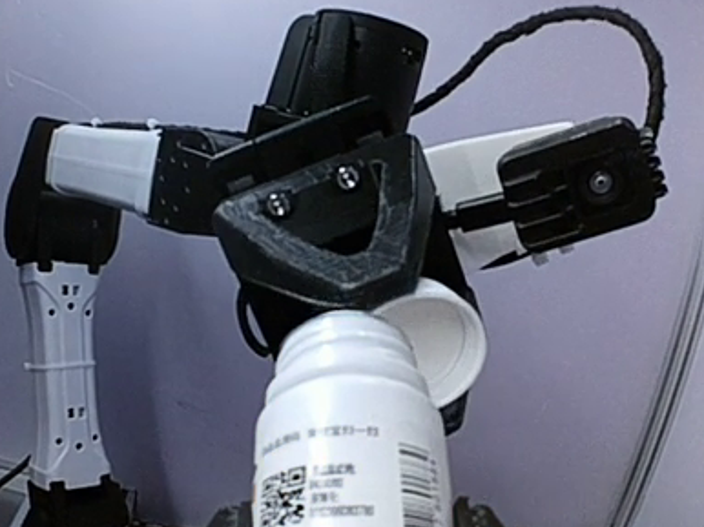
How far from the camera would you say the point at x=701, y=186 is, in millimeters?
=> Approximately 805 mm.
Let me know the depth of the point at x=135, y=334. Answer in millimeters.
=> Approximately 696 mm.
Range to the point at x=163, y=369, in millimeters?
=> Approximately 709 mm.
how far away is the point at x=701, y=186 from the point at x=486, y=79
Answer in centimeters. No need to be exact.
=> Approximately 38 cm.
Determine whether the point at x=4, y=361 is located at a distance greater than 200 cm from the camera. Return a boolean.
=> False
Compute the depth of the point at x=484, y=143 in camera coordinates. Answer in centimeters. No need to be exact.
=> Approximately 22 cm.
